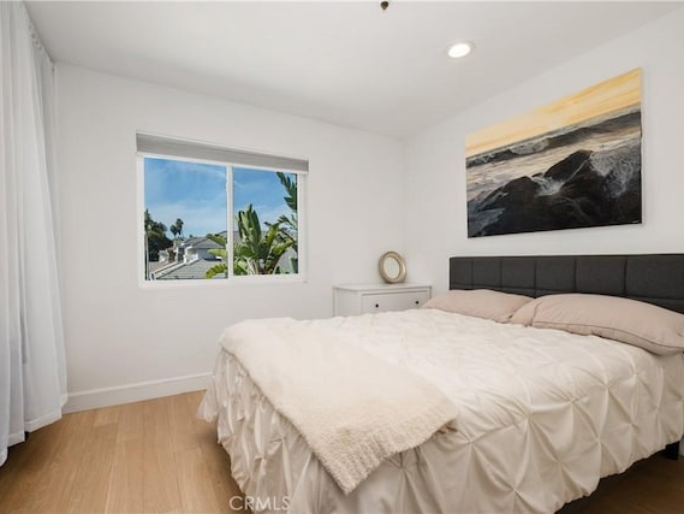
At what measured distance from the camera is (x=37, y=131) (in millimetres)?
1950

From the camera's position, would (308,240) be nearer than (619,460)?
No

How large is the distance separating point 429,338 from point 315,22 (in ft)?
6.02

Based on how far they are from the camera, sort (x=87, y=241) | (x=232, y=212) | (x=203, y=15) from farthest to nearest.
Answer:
(x=232, y=212) > (x=87, y=241) > (x=203, y=15)

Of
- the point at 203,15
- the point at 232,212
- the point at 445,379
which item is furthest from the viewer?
the point at 232,212

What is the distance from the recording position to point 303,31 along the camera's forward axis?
6.72ft

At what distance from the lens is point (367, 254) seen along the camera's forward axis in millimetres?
3642

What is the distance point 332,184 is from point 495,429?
2.76 m

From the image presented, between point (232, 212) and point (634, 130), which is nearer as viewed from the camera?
point (634, 130)

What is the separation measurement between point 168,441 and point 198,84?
8.01 ft

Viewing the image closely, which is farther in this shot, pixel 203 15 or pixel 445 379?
pixel 203 15

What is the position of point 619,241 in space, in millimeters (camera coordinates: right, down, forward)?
(1680, -95, 2150)

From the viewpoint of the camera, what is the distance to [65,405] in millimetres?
2370

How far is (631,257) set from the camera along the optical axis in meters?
2.00

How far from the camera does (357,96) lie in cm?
288

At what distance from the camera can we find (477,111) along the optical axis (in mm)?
3010

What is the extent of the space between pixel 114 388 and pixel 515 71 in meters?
3.63

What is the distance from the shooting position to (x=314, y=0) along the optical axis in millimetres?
1805

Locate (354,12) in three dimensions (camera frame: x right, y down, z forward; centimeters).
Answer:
(6, -130, 189)

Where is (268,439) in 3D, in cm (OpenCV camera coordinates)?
(-23, 58, 113)

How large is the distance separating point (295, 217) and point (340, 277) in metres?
0.74

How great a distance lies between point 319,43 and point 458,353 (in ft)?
6.36

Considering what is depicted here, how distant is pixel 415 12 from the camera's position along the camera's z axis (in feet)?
6.24
